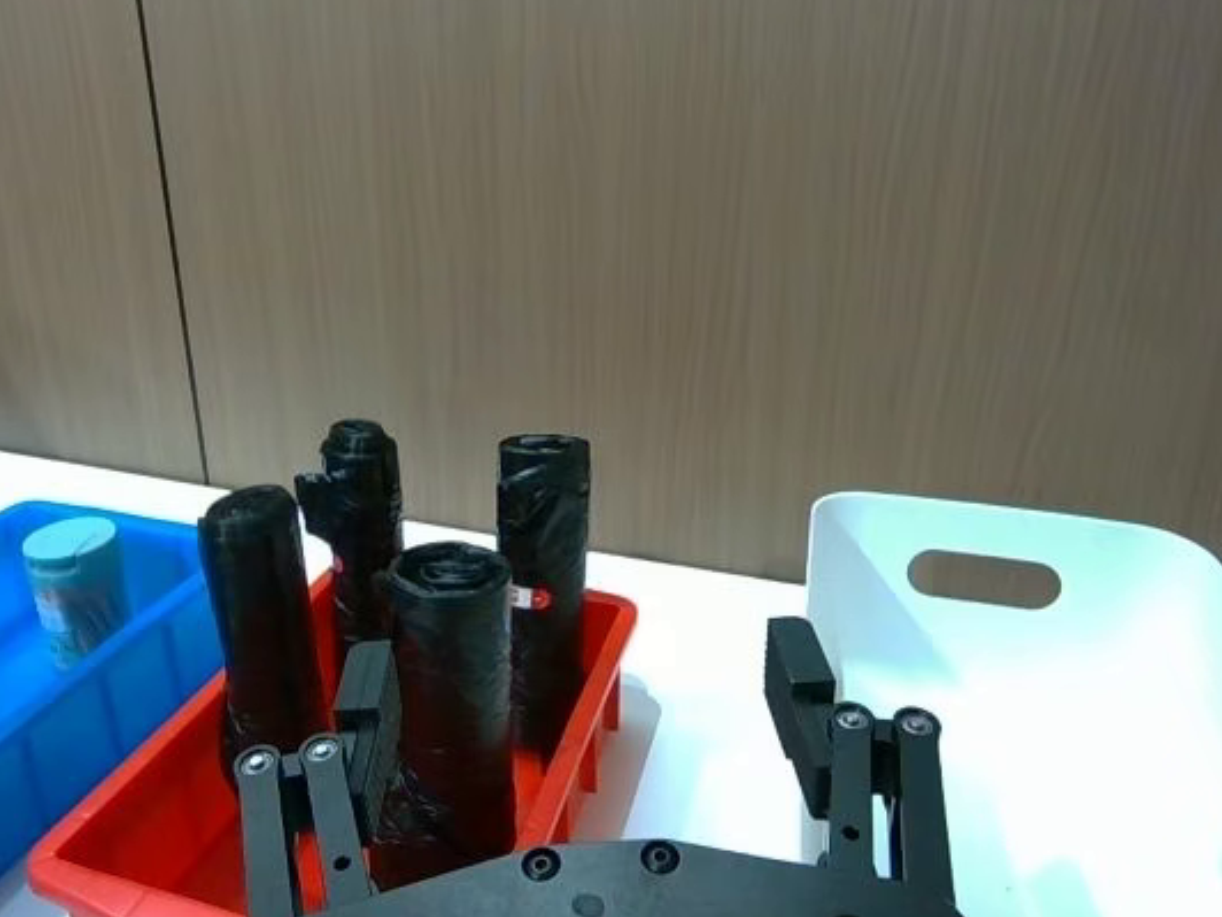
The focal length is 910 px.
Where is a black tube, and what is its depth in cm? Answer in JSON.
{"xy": [251, 527], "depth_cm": 36.8}
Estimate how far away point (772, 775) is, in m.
0.45
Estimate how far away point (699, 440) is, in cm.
61.3
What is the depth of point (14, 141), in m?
0.70
